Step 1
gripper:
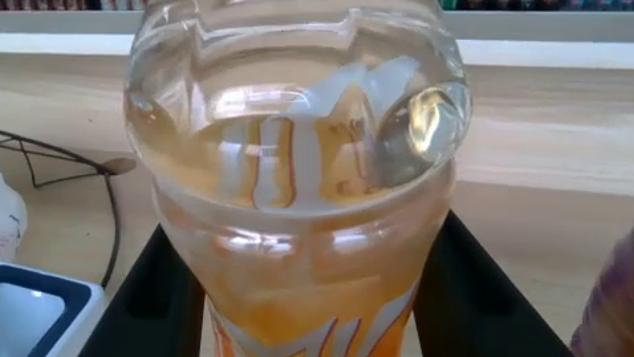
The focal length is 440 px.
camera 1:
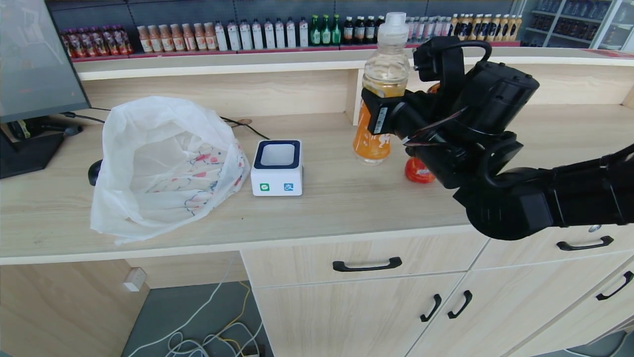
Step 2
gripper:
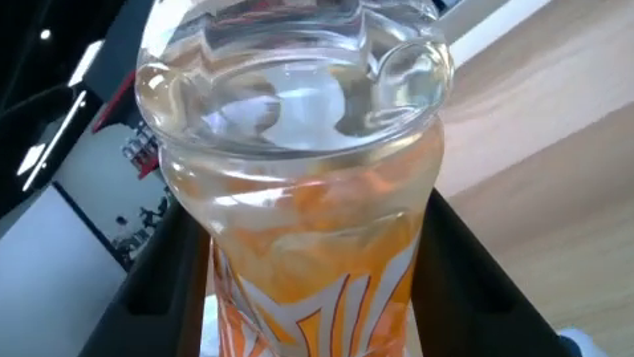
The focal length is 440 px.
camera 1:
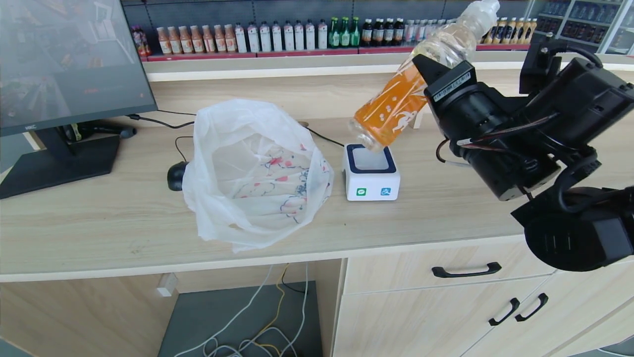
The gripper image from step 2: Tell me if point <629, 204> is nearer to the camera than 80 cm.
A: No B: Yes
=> B
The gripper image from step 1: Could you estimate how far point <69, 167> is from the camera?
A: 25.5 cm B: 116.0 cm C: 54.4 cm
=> C
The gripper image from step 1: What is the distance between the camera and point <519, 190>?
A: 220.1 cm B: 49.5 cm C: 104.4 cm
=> B
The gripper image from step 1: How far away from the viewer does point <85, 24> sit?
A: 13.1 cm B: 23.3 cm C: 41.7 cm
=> C
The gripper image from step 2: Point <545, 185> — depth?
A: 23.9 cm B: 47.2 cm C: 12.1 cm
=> B
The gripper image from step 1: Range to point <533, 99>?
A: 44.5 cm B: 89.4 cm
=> A
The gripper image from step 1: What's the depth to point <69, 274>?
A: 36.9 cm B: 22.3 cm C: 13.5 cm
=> A
